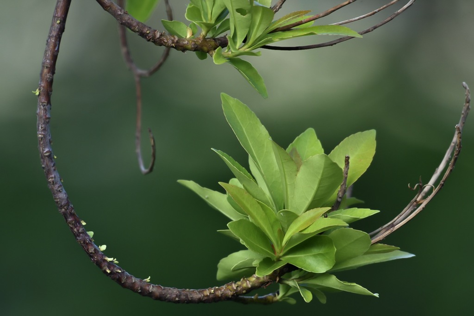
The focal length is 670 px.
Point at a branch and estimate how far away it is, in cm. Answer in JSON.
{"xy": [425, 189], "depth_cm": 40.5}
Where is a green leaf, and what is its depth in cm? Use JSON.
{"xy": [255, 146], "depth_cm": 39.5}
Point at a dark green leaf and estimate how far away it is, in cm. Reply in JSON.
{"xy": [370, 259], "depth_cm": 40.0}
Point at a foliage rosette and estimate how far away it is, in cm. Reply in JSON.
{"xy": [294, 209], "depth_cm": 39.2}
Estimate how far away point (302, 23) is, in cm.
37.8
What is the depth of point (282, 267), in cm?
39.9
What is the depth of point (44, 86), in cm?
37.4
